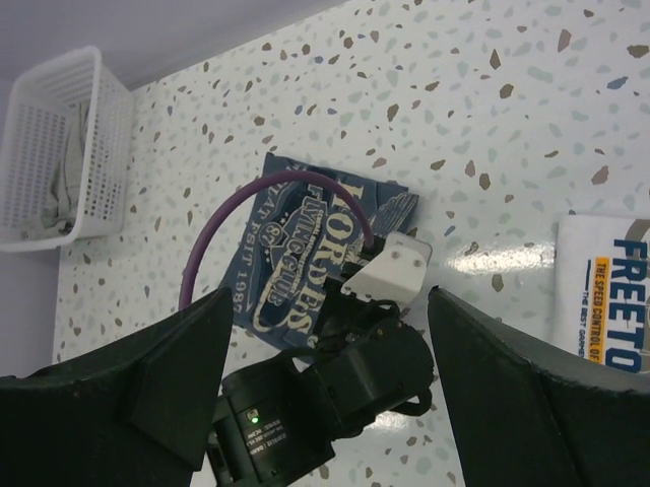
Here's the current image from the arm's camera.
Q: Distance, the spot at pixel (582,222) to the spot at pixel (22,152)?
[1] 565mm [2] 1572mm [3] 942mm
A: [3]
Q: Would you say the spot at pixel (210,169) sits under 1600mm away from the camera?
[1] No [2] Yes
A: [2]
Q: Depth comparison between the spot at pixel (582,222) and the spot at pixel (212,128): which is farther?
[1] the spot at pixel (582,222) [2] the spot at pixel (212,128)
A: [2]
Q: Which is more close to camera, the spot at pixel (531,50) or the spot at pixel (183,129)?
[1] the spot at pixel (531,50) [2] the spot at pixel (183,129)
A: [1]
